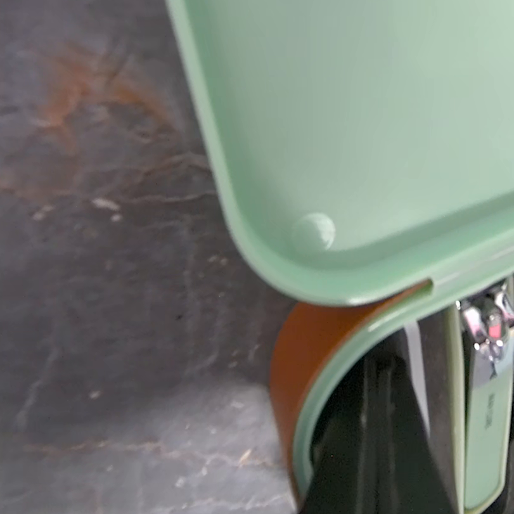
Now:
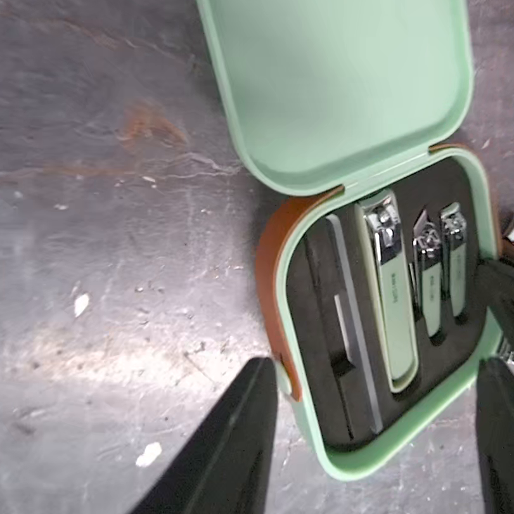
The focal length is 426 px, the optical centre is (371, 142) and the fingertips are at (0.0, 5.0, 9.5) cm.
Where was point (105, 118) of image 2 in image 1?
[0, 79]
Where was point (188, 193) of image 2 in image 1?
[185, 228]
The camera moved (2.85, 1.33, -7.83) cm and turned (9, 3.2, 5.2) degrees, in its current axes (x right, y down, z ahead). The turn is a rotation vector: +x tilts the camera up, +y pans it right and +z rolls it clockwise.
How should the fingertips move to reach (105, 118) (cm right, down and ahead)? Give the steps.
Match in image 1: (0, 79)
Lens distortion: small
Without the rotation = (0, 79) rotated by (-9, -3.2, -5.2) degrees = (-43, 181)
Shift in x = -43 - 105 = -148 px
Pixels from centre = -43 - 371 = -414 px
Depth = (focal length * move right - pixels from centre * move ahead) / shift = (426 * 2.85 - (-414) * (-7.83)) / (-148) = (1214.1 - 3241.62) / (-148) = -2027.52 / (-148) = 13.7 cm
Right of the camera = (x - centre x) * depth / focal length = (105 - 371) * 13.7 / 426 = -8.6 cm
Down from the camera = (y - centre y) * depth / focal length = (118 - 142) * 13.7 / 426 = -0.8 cm
From the fingertips = (right, down, depth) - fingertips = (-8.6, -0.8, 13.7) - (0.0, 5.0, 9.5) = (-8.6, -5.8, 4.2) cm
Between the fingers? no
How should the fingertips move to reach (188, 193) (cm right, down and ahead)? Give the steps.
Match in image 1: (185, 228)
Lens distortion: small
Without the rotation = (185, 228) rotated by (-9, -3.2, -5.2) degrees = (158, 323)
Shift in y = 323 - 193 = 130 px
Pixels from centre = 323 - 142 = 181 px
Depth = (focal length * move down - pixels from centre * move ahead) / shift = (426 * 1.33 - 181 * (-7.83)) / 130 = (566.58 - (-1417.23)) / 130 = 1983.81 / 130 = 15.3 cm
Right of the camera = (x - centre x) * depth / focal length = (188 - 371) * 15.3 / 426 = -6.6 cm
Down from the camera = (y - centre y) * depth / focal length = (193 - 142) * 15.3 / 426 = 1.8 cm
From the fingertips = (right, down, depth) - fingertips = (-6.6, 1.8, 15.3) - (0.0, 5.0, 9.5) = (-6.6, -3.2, 5.8) cm
Between the fingers? no
